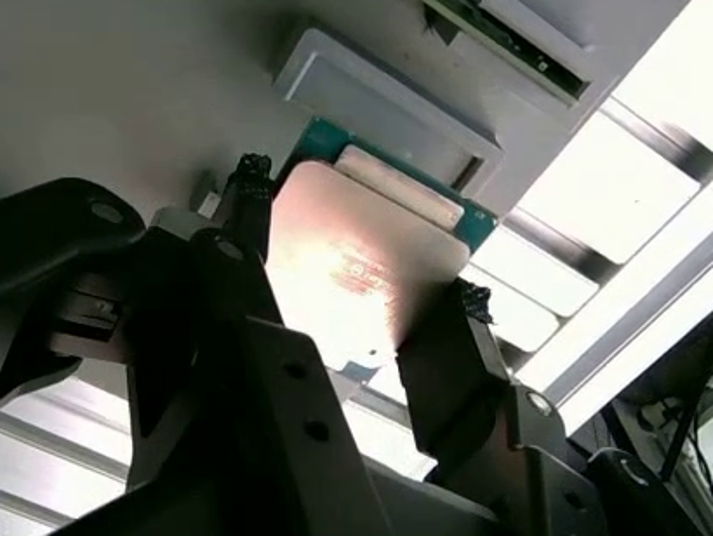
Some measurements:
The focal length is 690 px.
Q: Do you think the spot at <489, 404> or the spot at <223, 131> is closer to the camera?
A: spot at <489, 404>
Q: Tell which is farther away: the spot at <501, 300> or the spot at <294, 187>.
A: spot at <501, 300>
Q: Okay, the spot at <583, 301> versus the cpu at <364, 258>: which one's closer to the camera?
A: cpu at <364, 258>
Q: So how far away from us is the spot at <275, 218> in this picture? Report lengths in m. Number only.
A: 0.136
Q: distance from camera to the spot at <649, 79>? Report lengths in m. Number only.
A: 0.187
